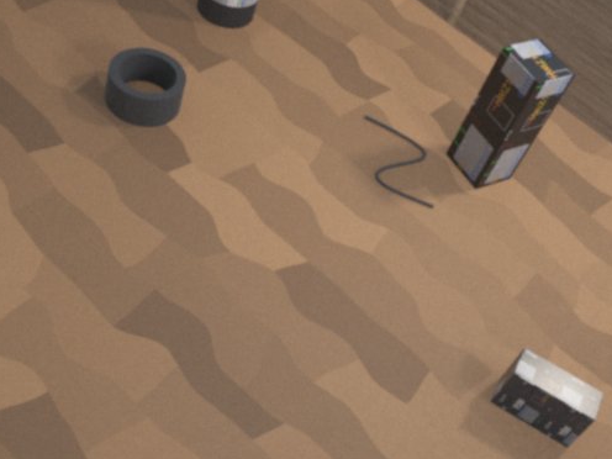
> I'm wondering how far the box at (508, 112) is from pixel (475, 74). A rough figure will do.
They're about 0.3 metres apart.
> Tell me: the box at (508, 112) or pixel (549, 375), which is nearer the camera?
Going with pixel (549, 375).
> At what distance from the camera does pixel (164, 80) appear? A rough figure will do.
The camera is 1.2 metres from pixel (164, 80).
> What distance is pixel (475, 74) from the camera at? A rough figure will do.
It's 1.5 metres away.
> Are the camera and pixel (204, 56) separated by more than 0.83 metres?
Yes
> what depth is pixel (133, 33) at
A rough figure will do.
Maybe 1.3 metres.
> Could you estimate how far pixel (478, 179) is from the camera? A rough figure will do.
The depth is 1.3 metres.
